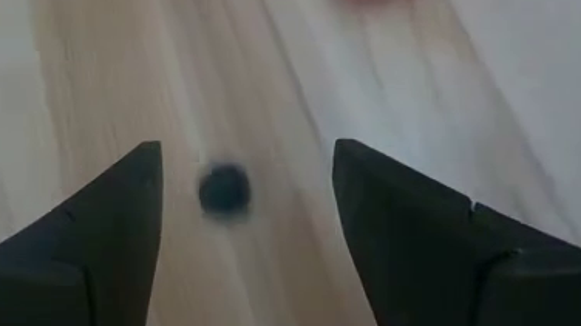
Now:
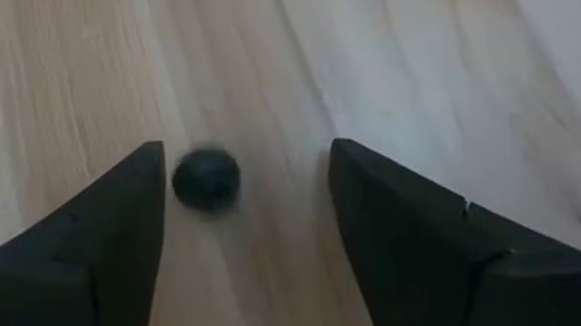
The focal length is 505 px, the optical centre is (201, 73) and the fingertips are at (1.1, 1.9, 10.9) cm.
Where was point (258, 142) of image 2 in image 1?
[263, 157]
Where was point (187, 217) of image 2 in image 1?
[206, 221]
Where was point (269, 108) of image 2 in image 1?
[272, 130]
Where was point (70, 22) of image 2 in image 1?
[108, 58]
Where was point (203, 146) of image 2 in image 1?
[217, 159]
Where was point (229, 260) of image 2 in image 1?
[241, 260]
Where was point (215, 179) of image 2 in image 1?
[229, 189]
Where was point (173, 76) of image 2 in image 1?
[192, 101]
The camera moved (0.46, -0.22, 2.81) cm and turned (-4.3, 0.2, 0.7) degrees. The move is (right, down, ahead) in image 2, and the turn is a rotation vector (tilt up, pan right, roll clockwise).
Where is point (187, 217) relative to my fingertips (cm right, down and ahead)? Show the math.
Match in image 1: (206, 221)
Lens distortion: small
Without the rotation = (206, 221) rotated by (4.3, -0.2, -0.7) degrees = (206, 181)
Disparity in y = 181 - 217 = -36 px
Pixels from centre = 181 - 73 = 108 px
Depth = (focal length * move down - pixels from centre * move ahead) / disparity = (505 * (-0.22) - 108 * 2.81) / (-36) = (-111.1 - 303.48) / (-36) = -414.58 / (-36) = 11.5 cm
Right of the camera = (x - centre x) * depth / focal length = (187 - 201) * 11.5 / 505 = -0.3 cm
Down from the camera = (y - centre y) * depth / focal length = (217 - 73) * 11.5 / 505 = 3.3 cm
Offset = (right, down, depth) - fingertips = (-0.3, 3.3, 11.5) - (1.1, 1.9, 10.9) = (-1.4, 1.4, 0.6) cm
Would the fingertips close on that exact spot? maybe
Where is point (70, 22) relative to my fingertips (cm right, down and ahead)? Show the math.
Match in image 1: (108, 58)
Lens distortion: small
Without the rotation = (108, 58) rotated by (4.3, -0.2, -0.7) degrees = (105, 21)
Disparity in x = 105 - 70 = 35 px
Pixels from centre = 105 - 201 = -96 px
Depth = (focal length * move right - pixels from centre * move ahead) / disparity = (505 * 0.46 - (-96) * 2.81) / 35 = (232.3 - (-269.76)) / 35 = 502.06 / 35 = 14.3 cm
Right of the camera = (x - centre x) * depth / focal length = (70 - 201) * 14.3 / 505 = -3.7 cm
Down from the camera = (y - centre y) * depth / focal length = (22 - 73) * 14.3 / 505 = -1.4 cm
Offset = (right, down, depth) - fingertips = (-3.7, -1.4, 14.3) - (1.1, 1.9, 10.9) = (-4.8, -3.3, 3.4) cm
Would the fingertips close on that exact spot? no
